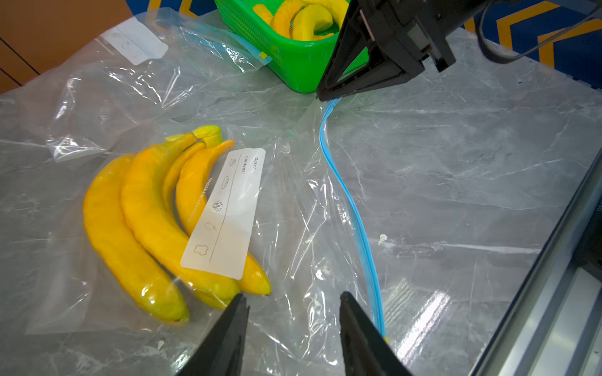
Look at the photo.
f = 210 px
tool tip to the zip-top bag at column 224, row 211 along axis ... 11 centimeters.
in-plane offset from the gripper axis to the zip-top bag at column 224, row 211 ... Left 7 centimeters / down 3 centimeters.
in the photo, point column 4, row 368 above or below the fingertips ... Below.
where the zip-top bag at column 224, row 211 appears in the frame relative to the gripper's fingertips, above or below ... Above.
